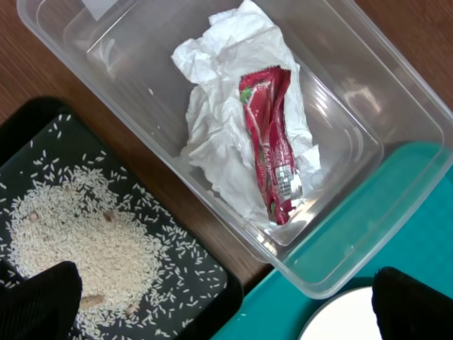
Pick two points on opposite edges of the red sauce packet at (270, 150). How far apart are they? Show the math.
Real size ≈ 13.5 cm
Opposite edges: (263, 70), (277, 223)
Size in the image = √((277 − 263)² + (223 − 70)²) = 154 px
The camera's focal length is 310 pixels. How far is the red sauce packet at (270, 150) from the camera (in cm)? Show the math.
Depth = focal length × real size ÷ size in the image = 310 × 13.5 ÷ 154 = 27.2 cm
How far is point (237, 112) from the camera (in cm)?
27.5
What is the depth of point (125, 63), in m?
0.311
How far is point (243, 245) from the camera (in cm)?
33.0
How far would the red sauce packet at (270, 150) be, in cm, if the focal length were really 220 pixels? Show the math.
Depth = focal length × real size ÷ size in the image = 220 × 13.5 ÷ 154 = 19.3 cm
